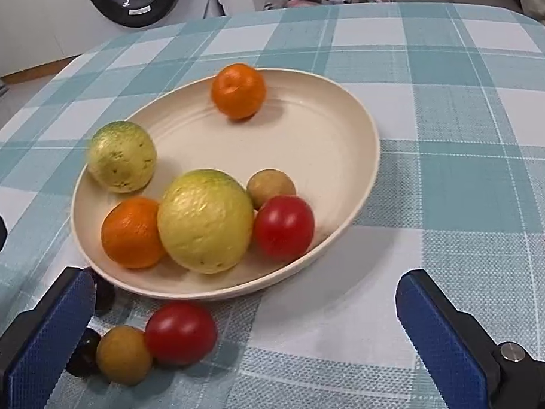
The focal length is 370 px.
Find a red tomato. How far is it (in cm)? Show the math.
Pixel: (284, 226)
Opposite edges: (253, 226), (314, 230)
Apparent size = √((314 − 253)² + (230 − 226)²) = 61 px
Actual size ≈ 3.0 cm
Depth = focal length × actual size / apparent size = 370 × 3.0 / 61 = 18.2 cm
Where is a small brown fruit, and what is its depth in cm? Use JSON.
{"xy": [271, 187], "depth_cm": 19.8}
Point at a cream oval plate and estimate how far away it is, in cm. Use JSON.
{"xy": [313, 142], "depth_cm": 25.3}
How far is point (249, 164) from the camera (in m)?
0.253
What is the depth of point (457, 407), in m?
0.063
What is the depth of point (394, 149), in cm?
23.4
